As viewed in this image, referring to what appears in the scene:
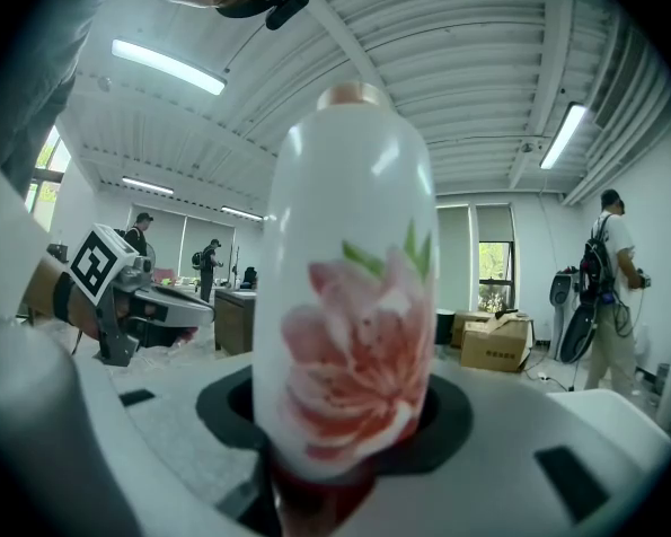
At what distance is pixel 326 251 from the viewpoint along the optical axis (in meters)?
0.07

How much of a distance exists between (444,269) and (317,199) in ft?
11.58

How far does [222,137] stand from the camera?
5.592 ft

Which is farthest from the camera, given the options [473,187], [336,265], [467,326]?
[473,187]

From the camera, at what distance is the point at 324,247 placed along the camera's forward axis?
0.07 metres

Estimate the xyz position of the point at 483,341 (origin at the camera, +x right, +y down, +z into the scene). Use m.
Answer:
(1.664, 0.834, 1.474)

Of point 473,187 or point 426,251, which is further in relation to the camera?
point 473,187

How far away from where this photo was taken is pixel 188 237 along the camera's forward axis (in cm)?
429.1

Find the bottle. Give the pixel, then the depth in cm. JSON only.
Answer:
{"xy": [350, 284], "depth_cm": 7.4}

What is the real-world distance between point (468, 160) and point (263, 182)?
12.295 ft

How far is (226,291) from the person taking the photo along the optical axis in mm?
1599

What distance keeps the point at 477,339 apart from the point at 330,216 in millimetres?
2329

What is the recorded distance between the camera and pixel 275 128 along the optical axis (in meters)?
1.78

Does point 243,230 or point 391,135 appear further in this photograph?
point 243,230

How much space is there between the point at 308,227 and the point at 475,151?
10.055ft

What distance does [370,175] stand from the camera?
0.07m

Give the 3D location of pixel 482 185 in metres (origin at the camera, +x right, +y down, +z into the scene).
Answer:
(2.600, -1.473, 2.266)

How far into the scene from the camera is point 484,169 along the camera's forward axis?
6.534ft
